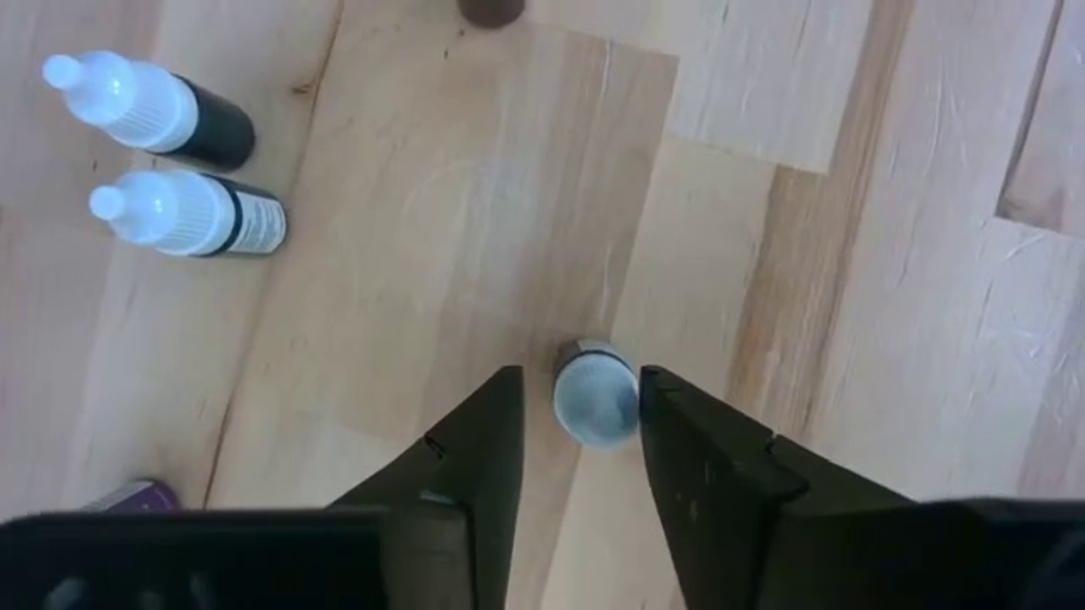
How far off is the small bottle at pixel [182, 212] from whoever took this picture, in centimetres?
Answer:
11 centimetres
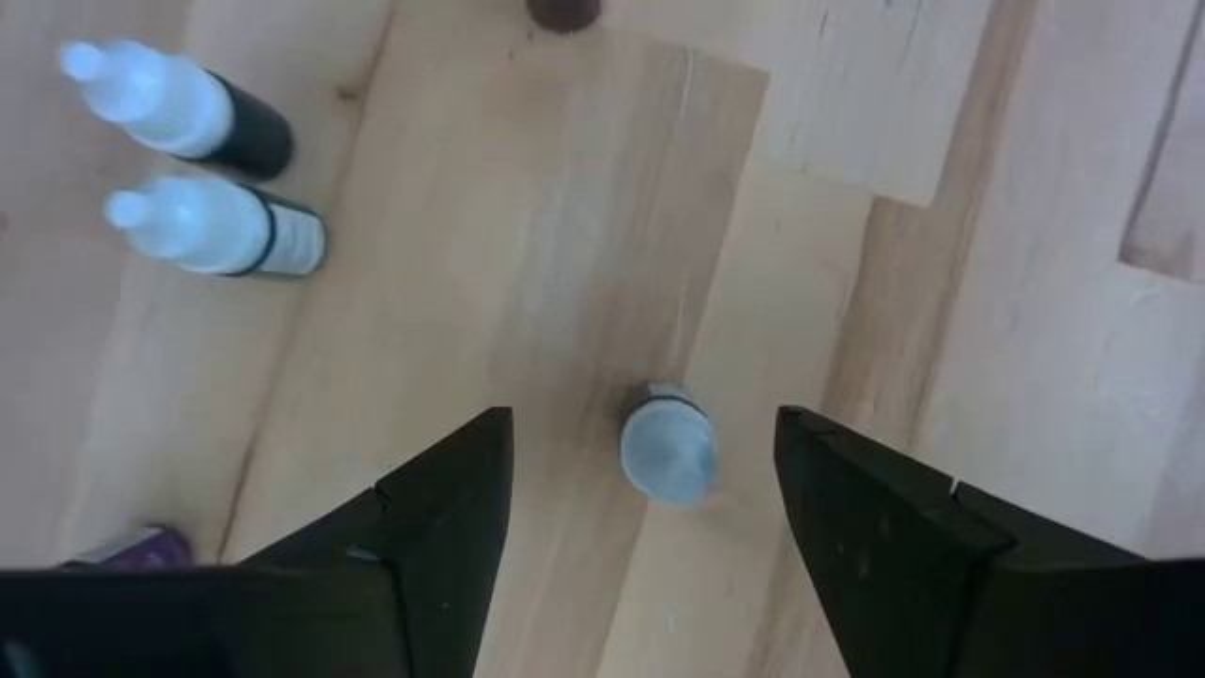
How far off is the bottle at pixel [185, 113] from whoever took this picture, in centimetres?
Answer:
11 centimetres
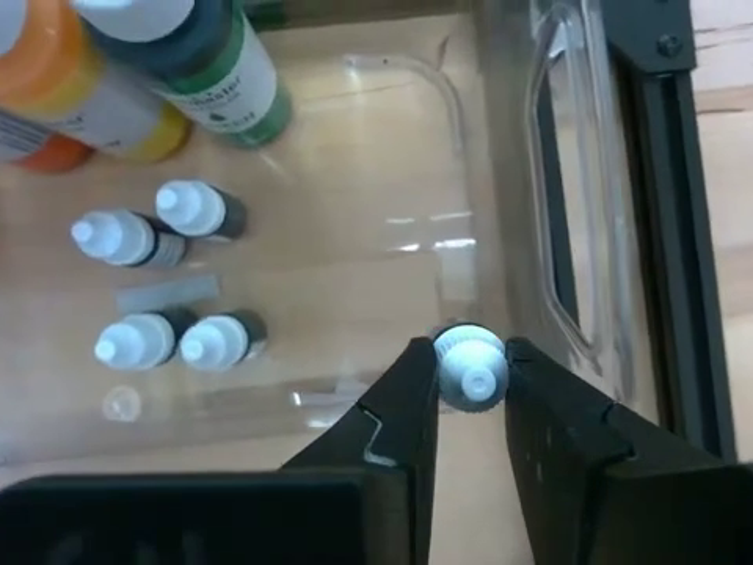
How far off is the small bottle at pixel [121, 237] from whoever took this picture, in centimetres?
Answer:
16 centimetres
